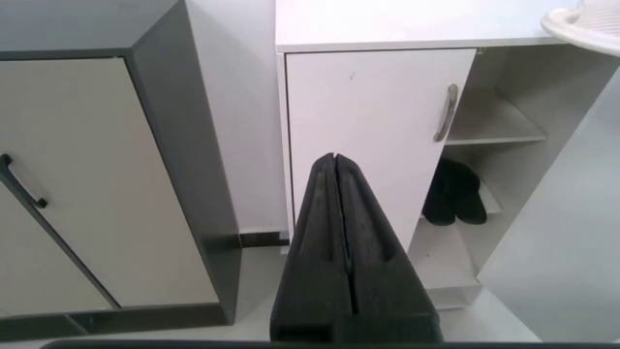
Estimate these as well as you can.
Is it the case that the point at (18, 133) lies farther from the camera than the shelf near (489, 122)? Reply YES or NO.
NO
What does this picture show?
A dark gripper points toward a white cabinet with an open section holding a pair of black shoes or slippers, beside a grey cabinet with light doors.
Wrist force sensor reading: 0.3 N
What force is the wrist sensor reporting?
0.3 N
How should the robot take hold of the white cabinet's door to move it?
Grip its metal handle and pull gently
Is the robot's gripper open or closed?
Closed, or nearly so
